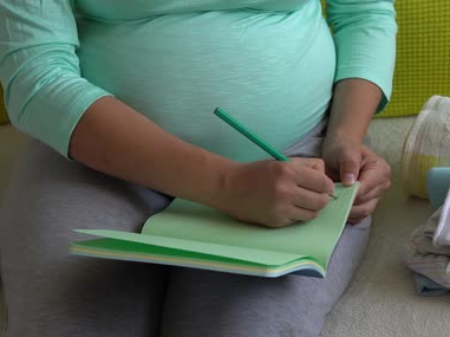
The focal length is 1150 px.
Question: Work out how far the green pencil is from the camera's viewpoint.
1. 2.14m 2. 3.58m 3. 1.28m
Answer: 3. 1.28m

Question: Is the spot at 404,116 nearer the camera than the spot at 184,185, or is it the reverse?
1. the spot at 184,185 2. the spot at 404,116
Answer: 1. the spot at 184,185

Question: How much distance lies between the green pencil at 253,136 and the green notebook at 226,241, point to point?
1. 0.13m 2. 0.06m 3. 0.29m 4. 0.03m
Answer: 1. 0.13m

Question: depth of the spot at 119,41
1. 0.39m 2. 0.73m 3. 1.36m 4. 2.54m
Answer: 3. 1.36m

